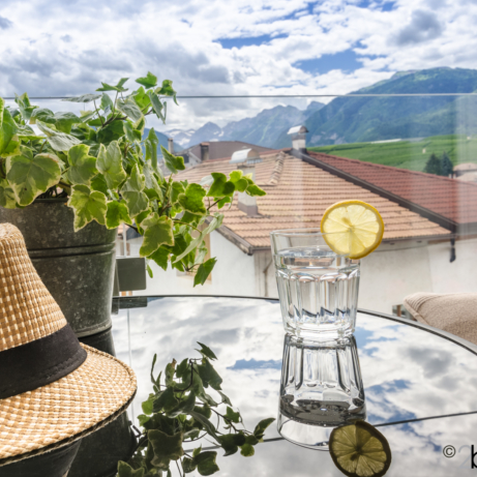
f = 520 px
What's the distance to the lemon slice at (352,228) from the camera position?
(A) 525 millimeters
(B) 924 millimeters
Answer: A
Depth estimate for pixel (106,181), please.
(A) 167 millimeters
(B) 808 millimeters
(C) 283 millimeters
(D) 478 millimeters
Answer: D
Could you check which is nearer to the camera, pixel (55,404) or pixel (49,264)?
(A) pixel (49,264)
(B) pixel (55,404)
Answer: B
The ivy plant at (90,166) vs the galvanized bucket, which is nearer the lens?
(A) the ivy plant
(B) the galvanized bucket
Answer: A
